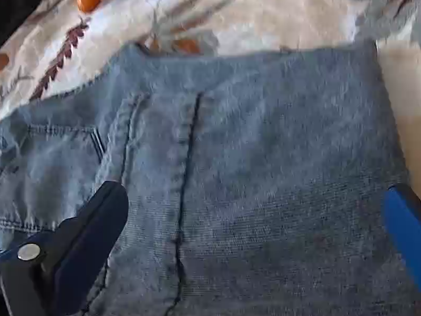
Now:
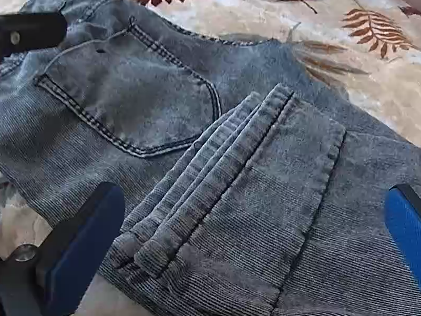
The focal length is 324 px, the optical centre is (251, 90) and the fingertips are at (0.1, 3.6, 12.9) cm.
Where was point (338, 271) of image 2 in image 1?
[216, 263]
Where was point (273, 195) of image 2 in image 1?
[144, 215]
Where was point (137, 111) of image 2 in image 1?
[53, 197]
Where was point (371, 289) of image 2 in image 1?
[260, 268]
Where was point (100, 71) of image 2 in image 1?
[18, 187]
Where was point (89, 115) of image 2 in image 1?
[28, 225]
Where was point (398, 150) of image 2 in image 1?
[254, 84]
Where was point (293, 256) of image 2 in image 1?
[175, 266]
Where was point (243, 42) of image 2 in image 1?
[112, 64]
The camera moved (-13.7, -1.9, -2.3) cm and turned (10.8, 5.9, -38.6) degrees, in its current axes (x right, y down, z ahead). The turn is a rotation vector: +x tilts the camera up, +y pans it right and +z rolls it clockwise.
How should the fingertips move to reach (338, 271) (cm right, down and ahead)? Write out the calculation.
Same point in image 1: (216, 263)
Lens distortion: too large to triangulate
Depth: about 14.9 cm
Right of the camera: about 4.6 cm
Down from the camera: about 9.6 cm
Offset = (right, down, depth) - fingertips = (4.6, 9.6, 14.9) - (0.1, 3.6, 12.9) = (4.5, 6.0, 2.0) cm
Would closing now pinch that exact spot? no
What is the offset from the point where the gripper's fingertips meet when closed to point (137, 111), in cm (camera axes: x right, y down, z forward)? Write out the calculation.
Same point in image 1: (53, 197)
Lens distortion: too large to triangulate
Depth: about 21.6 cm
Right of the camera: about -8.0 cm
Down from the camera: about 1.4 cm
Offset = (right, down, depth) - fingertips = (-8.0, 1.4, 21.6) - (0.1, 3.6, 12.9) = (-8.1, -2.2, 8.7) cm
Would closing now pinch that exact spot? no
